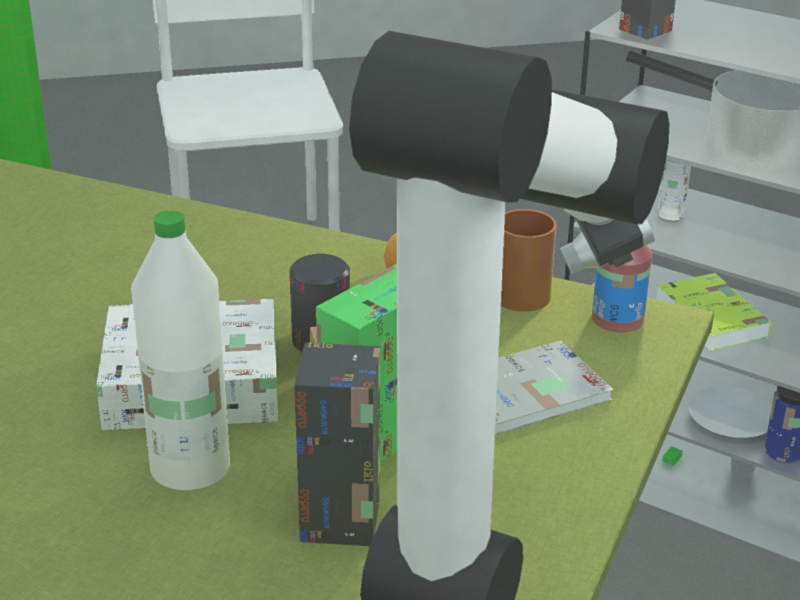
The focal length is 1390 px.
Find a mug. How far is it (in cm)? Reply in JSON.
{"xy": [527, 260], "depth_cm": 178.6}
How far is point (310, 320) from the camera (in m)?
1.701
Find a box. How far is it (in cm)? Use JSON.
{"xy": [338, 443], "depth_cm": 136.5}
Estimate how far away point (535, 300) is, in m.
1.821
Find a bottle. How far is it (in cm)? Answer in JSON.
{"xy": [622, 293], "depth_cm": 175.6}
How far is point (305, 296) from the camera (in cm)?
168.5
